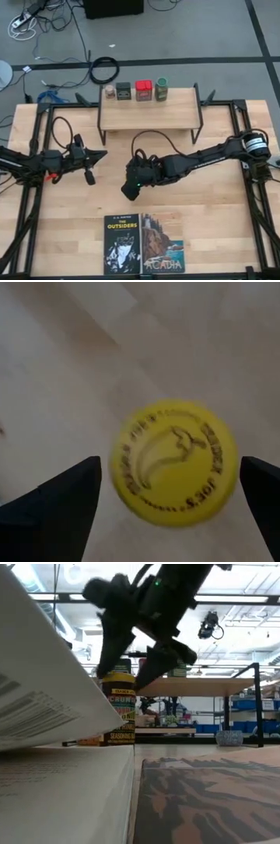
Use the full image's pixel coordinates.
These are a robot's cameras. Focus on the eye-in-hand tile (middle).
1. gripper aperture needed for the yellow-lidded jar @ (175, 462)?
That'd be about 45 mm.
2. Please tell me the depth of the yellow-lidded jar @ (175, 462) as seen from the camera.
Its depth is about 89 mm.
